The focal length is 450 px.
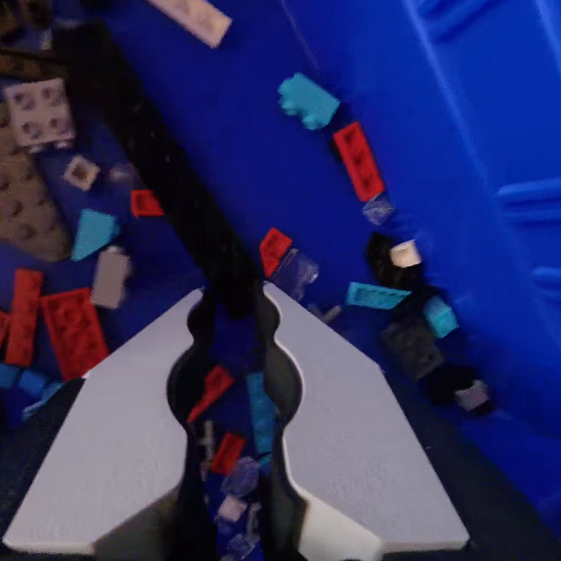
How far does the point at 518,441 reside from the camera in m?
0.16

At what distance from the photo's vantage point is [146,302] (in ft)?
0.49

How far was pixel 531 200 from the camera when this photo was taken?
0.367ft

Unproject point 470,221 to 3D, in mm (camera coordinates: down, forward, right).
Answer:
(-14, 133, 51)

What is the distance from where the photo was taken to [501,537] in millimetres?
64

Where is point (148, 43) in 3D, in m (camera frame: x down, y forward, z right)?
(-0.071, 0.144, -0.042)

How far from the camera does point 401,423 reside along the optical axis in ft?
0.27

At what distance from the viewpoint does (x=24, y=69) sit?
5.30 inches

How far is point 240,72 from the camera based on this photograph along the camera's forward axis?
15.1 cm

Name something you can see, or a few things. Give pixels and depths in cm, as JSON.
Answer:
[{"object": "long black plate", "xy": [166, 163], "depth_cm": 13.7}, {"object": "blue bin", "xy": [510, 94], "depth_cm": 10.3}]

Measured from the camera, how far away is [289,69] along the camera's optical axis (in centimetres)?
15.4
